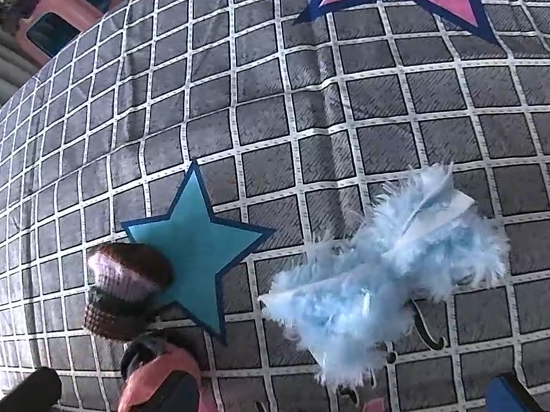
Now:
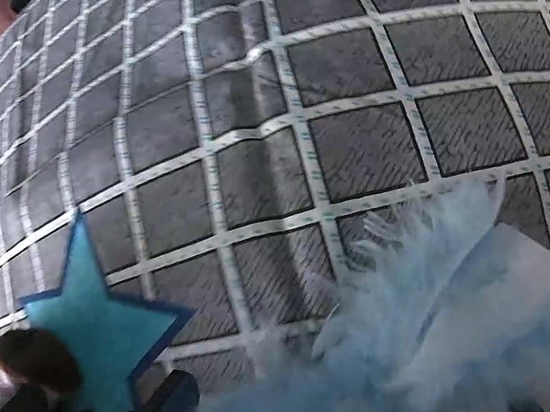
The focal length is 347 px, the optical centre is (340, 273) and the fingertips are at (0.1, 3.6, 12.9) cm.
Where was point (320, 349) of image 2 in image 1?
[354, 243]
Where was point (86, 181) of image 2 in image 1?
[203, 144]
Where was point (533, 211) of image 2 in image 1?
[482, 190]
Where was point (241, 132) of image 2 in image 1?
[316, 129]
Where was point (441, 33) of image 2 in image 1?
[440, 81]
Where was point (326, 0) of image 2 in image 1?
[371, 51]
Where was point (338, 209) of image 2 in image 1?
[369, 178]
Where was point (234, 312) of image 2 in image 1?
[302, 231]
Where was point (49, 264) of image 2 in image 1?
[158, 198]
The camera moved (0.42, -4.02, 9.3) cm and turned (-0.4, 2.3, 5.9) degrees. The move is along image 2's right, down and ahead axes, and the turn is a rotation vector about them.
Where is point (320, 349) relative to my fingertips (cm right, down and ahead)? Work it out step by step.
In image 1: (354, 243)
Lens distortion: small
Corrected for the turn = (354, 243) rotated by (0.4, -2.3, -5.9) degrees = (337, 240)
Parallax in y = 240 - 349 = -109 px
Pixels from centre = 240 - 273 = -33 px
Depth = (focal length × move down - pixels from centre × move ahead) / parallax = (347 × (-4.02) - (-33) × 9.3) / (-109) = (-1394.94 - (-306.9)) / (-109) = -1088.04 / (-109) = 10.0 cm
Right of the camera = (x - centre x) × depth / focal length = (320 - 340) × 10.0 / 347 = -0.6 cm
Down from the camera = (y - centre y) × depth / focal length = (349 - 273) × 10.0 / 347 = 2.2 cm
From the fingertips = (right, down, depth) - fingertips = (-0.6, 2.2, 10.0) - (0.1, 3.6, 12.9) = (-0.7, -1.4, -2.9) cm
Between the fingers? no
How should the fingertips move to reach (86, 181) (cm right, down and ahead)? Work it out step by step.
In image 1: (203, 144)
Lens distortion: too large to triangulate
Depth by eye ≈ 13.4 cm
Right of the camera ≈ -12.6 cm
Down from the camera ≈ -4.6 cm
From the fingertips = (right, down, depth) - fingertips = (-12.6, -4.6, 13.4) - (0.1, 3.6, 12.9) = (-12.7, -8.2, 0.5) cm
Between the fingers? no
